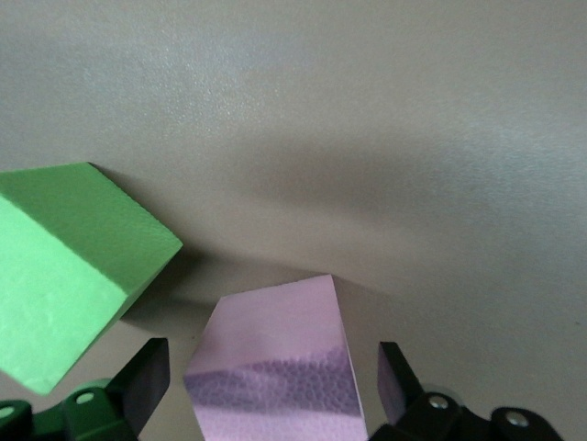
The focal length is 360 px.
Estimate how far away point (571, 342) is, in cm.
18.7
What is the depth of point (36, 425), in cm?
9.9
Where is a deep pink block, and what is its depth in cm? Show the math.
Location: (270, 376)
Endpoints: (188, 391), (349, 357)
Apparent size = sqrt((349 - 188)^2 + (391 - 357)^2) = 165 px
Actual size ≈ 5.8 cm
Depth = focal length * actual size / apparent size = 360 * 5.8 / 165 = 12.7 cm
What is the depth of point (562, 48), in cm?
15.1
